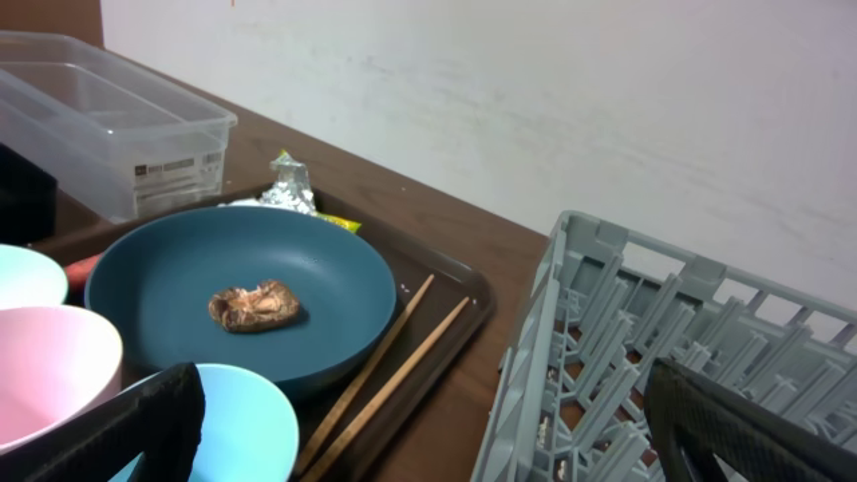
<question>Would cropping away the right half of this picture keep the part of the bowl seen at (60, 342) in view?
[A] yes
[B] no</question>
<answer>[A]</answer>
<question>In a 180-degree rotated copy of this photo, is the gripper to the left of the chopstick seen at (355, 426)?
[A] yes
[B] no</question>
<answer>[A]</answer>
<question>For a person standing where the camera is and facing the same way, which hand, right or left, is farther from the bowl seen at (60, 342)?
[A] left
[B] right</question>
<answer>[B]</answer>
